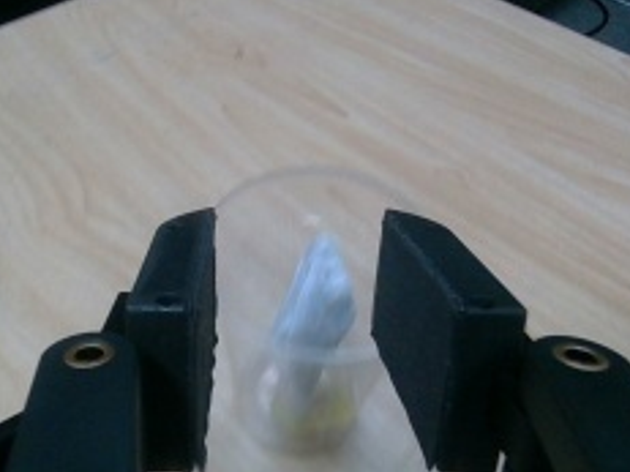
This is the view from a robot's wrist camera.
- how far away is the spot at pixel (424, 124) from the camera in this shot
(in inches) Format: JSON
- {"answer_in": 14.4}
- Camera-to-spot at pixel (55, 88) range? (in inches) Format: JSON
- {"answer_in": 14.2}
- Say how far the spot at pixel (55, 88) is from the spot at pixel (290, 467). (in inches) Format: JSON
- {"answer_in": 10.8}
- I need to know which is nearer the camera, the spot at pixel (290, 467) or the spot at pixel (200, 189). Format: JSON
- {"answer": "spot at pixel (290, 467)"}
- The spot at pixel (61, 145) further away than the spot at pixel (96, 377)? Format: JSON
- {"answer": true}
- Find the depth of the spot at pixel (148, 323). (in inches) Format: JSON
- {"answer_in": 2.8}
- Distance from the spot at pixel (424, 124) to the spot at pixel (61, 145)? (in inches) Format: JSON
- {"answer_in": 8.4}
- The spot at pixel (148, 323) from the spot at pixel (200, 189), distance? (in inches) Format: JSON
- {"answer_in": 9.8}
